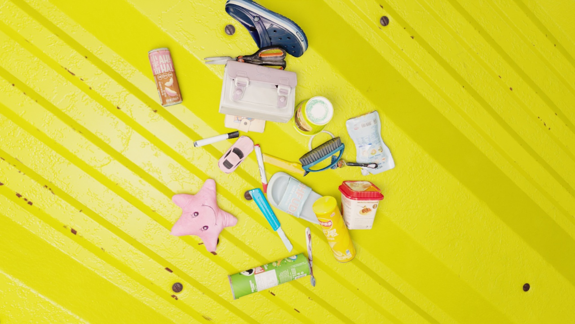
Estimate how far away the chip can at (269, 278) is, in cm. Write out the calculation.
Edge pixels: (230, 288), (309, 264)
True span across the view ≈ 23.9 cm
Span in pixels = √((309 − 230)² + (288 − 264)²) = 83 px
Focal length ≈ 410 px
Distance from the camera = focal length × true span / span in pixels = 410 × 23.9 / 83 = 118.1 cm
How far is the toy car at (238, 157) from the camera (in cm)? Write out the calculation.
Edge pixels: (250, 138), (221, 170)
True span across the view ≈ 12.3 cm
Span in pixels = √((250 − 221)² + (170 − 138)²) = 43 px
Distance from the camera = focal length × true span / span in pixels = 410 × 12.3 / 43 = 117.3 cm
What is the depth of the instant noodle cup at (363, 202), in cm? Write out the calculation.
Edge pixels: (360, 180), (360, 229)
True span across the view ≈ 14.6 cm
Span in pixels = 229 − 180 = 49 px
Distance from the camera = focal length × true span / span in pixels = 410 × 14.6 / 49 = 122.2 cm
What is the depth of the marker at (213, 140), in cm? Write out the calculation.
Edge pixels: (193, 144), (239, 133)
True span across the view ≈ 13.1 cm
Span in pixels = √((239 − 193)² + (144 − 133)²) = 47 px
Distance from the camera = focal length × true span / span in pixels = 410 × 13.1 / 47 = 114.3 cm
